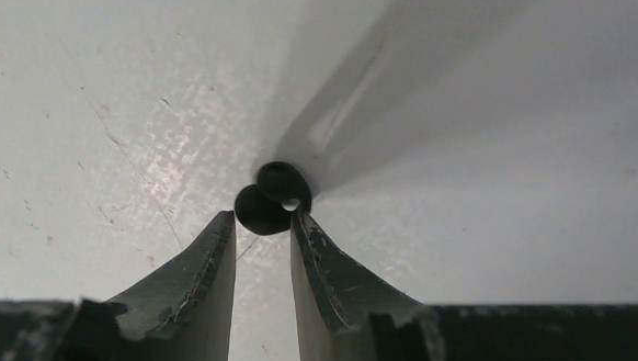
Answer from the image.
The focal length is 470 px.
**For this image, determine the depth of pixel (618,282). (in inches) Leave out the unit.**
5.7

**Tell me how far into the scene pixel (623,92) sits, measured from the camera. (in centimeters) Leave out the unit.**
10.9

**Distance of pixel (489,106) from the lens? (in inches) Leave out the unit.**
4.7

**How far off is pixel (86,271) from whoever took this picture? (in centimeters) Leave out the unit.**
23.8

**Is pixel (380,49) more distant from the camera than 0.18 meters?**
no

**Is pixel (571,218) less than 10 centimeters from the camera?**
no

